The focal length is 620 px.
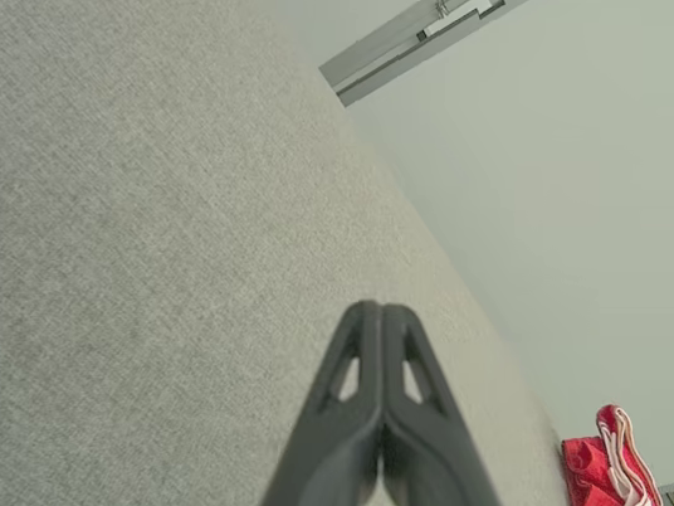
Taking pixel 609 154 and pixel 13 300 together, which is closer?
pixel 13 300

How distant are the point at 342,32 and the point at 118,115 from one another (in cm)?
55.8

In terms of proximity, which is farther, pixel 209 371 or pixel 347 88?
pixel 347 88

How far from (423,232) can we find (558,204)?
40.9 centimetres

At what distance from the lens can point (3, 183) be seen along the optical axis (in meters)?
0.193

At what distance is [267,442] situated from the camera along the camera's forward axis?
24.3 centimetres

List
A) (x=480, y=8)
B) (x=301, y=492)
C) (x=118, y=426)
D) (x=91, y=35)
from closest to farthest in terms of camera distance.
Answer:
1. (x=301, y=492)
2. (x=118, y=426)
3. (x=91, y=35)
4. (x=480, y=8)

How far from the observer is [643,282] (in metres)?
0.887

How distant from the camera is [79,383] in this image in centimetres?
18.9

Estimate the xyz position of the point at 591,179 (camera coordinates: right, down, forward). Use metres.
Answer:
(0.343, -0.101, 0.815)

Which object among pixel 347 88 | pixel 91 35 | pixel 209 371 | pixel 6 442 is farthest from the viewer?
pixel 347 88

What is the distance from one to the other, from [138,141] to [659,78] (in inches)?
27.63

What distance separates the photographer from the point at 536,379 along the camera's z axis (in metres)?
1.003

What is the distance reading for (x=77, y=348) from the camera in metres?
0.193

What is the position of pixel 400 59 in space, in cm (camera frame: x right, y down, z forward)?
(7.9, -24.0, 76.7)

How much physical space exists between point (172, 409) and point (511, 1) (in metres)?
0.663

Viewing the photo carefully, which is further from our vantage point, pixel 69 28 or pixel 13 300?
pixel 69 28

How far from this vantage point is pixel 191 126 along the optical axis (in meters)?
0.283

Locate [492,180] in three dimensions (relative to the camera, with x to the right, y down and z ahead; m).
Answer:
(0.213, -0.101, 0.836)

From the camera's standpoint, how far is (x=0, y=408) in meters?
0.168

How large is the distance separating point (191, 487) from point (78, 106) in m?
0.144

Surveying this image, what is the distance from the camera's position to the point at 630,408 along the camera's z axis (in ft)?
3.334
